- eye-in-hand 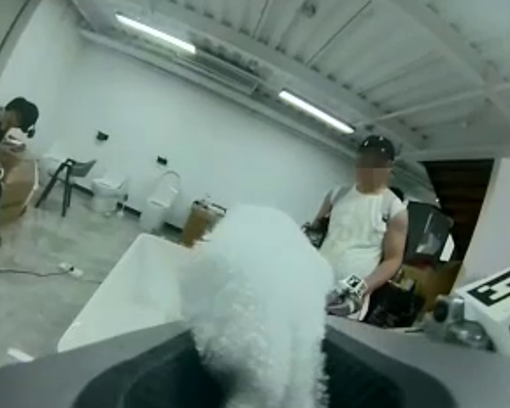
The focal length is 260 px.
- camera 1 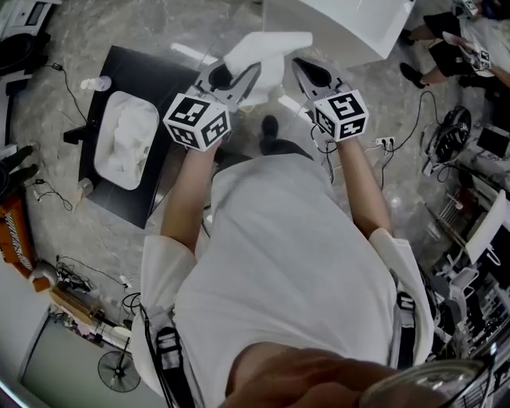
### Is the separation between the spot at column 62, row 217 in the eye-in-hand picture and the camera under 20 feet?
yep

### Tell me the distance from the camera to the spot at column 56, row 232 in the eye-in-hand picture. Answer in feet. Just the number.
7.8

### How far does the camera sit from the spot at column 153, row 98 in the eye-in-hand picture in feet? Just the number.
13.2

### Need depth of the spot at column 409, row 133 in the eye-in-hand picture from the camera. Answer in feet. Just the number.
10.7

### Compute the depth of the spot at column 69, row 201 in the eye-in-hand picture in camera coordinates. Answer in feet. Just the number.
10.2

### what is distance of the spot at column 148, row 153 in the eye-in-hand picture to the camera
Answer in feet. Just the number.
13.6

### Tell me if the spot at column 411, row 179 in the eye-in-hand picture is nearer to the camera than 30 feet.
yep

